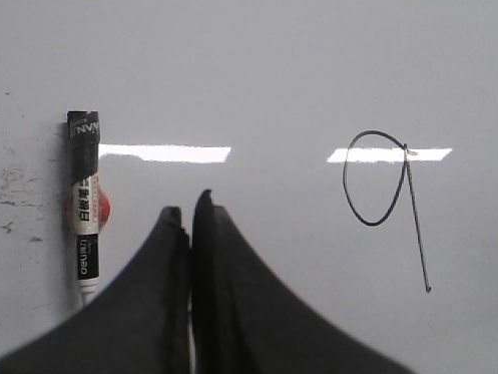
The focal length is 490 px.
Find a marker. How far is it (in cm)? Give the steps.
Pixel: (82, 123)
Endpoints: (70, 208), (99, 207)
Span in the image = √((99 - 70)² + (208 - 207)²) = 29 px
Physical span ≈ 1.9 cm
Distance from the camera = focal length · physical span / span in the image = 490 · 1.9 / 29 = 32.1 cm
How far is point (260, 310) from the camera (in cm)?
7.6
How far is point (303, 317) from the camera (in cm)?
7.4
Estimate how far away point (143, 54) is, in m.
0.371
